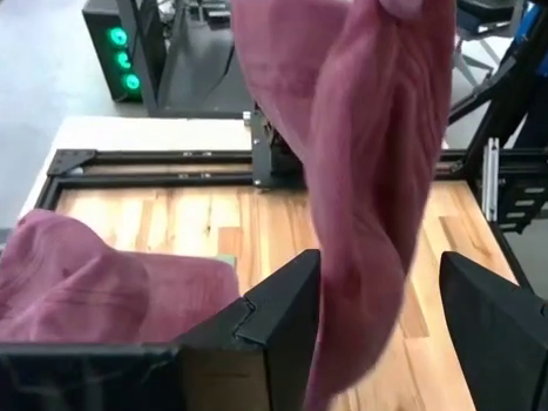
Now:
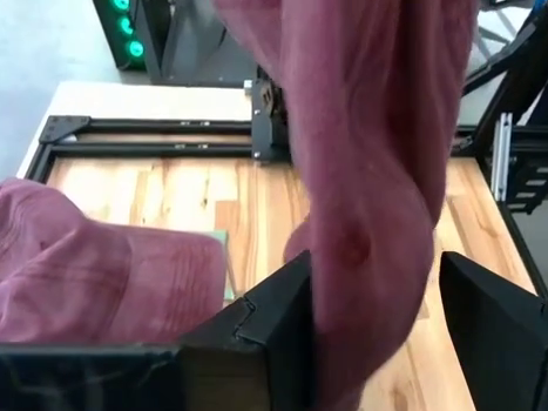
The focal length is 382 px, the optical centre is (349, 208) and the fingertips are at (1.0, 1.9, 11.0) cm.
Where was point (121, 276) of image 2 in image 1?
[141, 300]
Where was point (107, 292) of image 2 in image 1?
[128, 315]
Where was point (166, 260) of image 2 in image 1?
[181, 283]
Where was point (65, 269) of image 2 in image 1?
[88, 294]
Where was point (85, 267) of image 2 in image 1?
[107, 291]
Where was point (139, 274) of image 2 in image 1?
[157, 297]
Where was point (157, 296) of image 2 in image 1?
[175, 317]
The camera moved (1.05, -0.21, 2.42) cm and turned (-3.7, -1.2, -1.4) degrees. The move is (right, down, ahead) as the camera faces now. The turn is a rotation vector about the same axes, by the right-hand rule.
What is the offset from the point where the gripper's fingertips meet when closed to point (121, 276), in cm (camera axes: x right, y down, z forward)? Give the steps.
Same point in image 1: (141, 300)
Lens distortion: small
Corrected for the turn = (141, 300) rotated by (3.7, 1.2, 1.4) degrees = (152, 269)
Shift in x = 152 - 121 = 31 px
Pixels from centre = 152 - 349 = -197 px
Depth = (focal length × move right - pixels from centre × move ahead) / shift = (382 × 1.05 - (-197) × 2.42) / 31 = (401.1 - (-476.74)) / 31 = 877.84 / 31 = 28.3 cm
Right of the camera ≈ -17.1 cm
Down from the camera ≈ 5.1 cm
From the fingertips = (right, down, depth) - fingertips = (-17.1, 5.1, 28.3) - (1.0, 1.9, 11.0) = (-18.1, 3.2, 17.3) cm
Between the fingers? no
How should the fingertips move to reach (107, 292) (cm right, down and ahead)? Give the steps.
Same point in image 1: (128, 315)
Lens distortion: small
Corrected for the turn = (128, 315) rotated by (3.7, 1.2, 1.4) degrees = (140, 283)
Shift in x = 140 - 107 = 33 px
Pixels from centre = 140 - 349 = -209 px
Depth = (focal length × move right - pixels from centre × move ahead) / shift = (382 × 1.05 - (-209) × 2.42) / 33 = (401.1 - (-505.78)) / 33 = 906.88 / 33 = 27.5 cm
Right of the camera ≈ -17.7 cm
Down from the camera ≈ 6.1 cm
From the fingertips = (right, down, depth) - fingertips = (-17.7, 6.1, 27.5) - (1.0, 1.9, 11.0) = (-18.7, 4.2, 16.5) cm
Between the fingers? no
